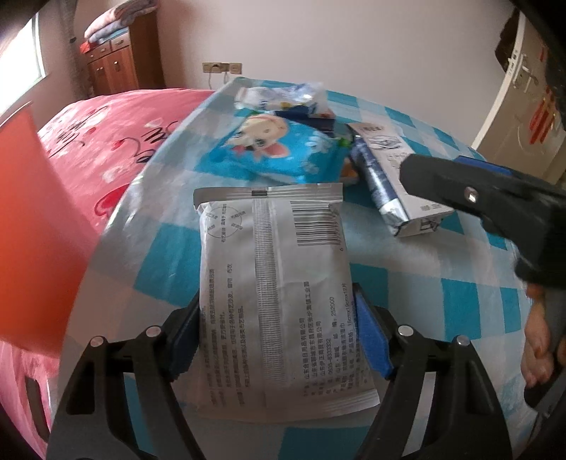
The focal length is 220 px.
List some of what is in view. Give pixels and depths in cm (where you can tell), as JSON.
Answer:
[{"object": "grey printed pouch", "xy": [272, 283], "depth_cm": 9.9}, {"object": "crumpled clear wrapper", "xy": [279, 96]}, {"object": "blue-checked table", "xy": [442, 301], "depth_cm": 13.0}, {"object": "blue cartoon snack pack", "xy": [276, 149], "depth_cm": 15.6}]

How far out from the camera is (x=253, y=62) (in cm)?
113.6

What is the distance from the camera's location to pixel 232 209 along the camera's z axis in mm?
118

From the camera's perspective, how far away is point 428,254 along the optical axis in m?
0.15

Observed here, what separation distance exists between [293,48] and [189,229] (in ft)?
4.64

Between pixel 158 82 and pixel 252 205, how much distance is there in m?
2.06

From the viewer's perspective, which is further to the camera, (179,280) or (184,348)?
(179,280)

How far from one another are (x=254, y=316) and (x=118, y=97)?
38.64 inches

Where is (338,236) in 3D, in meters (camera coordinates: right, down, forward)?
(0.032, 0.003, 0.115)

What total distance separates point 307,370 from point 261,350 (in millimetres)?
23

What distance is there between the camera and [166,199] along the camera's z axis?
156 millimetres

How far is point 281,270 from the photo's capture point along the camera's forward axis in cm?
10.2

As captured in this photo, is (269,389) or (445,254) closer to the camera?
(269,389)

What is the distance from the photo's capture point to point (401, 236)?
0.16 meters

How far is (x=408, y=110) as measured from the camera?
1.05 metres

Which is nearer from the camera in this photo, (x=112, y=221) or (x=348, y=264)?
(x=348, y=264)

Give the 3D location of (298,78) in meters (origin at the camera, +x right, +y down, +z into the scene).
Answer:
(0.115, -0.991, 1.161)

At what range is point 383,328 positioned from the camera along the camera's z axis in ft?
0.24
